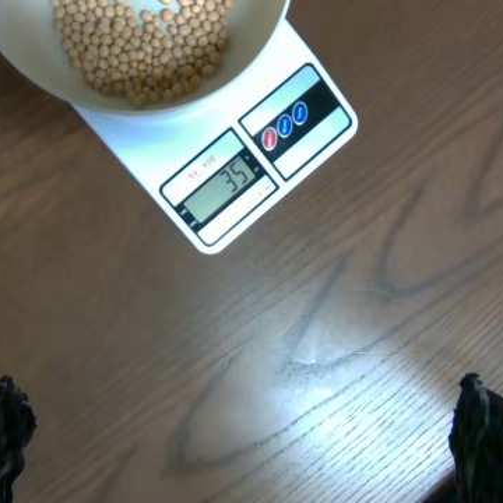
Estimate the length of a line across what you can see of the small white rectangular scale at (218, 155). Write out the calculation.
True size: about 15.1 cm
Edges: (143, 185), (305, 44)
Size in pixels = sqrt((305 - 143)^2 + (185 - 44)^2) = 215 px
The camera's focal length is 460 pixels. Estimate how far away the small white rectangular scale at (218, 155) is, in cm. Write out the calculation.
Distance = focal length * true size / size in pixels = 460 * 15.1 / 215 = 32.3 cm
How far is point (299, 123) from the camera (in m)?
0.325
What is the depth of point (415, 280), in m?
0.356
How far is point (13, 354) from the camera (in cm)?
32.4
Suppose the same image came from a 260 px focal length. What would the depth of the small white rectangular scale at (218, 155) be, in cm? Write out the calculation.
Distance = focal length * true size / size in pixels = 260 * 15.1 / 215 = 18.3 cm
